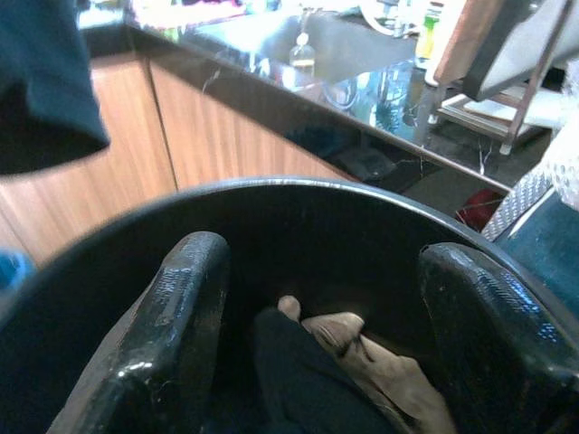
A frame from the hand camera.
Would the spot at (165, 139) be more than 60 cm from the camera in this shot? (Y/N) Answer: Y
